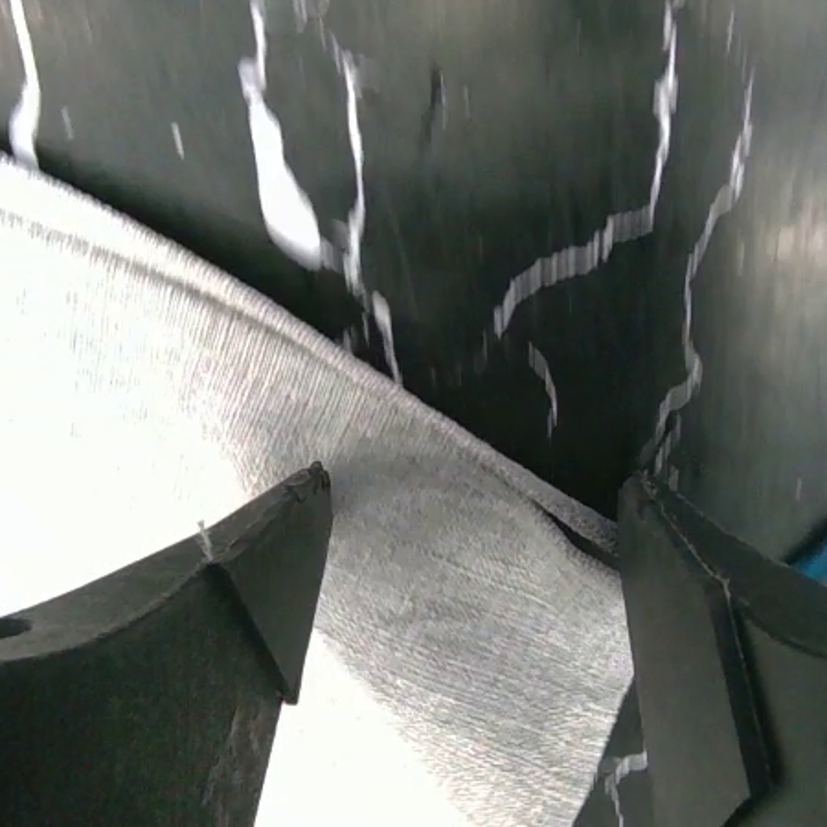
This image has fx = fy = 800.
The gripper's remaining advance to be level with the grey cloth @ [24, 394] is 1.6 cm.
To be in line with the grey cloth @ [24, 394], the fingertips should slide 8.5 cm left.
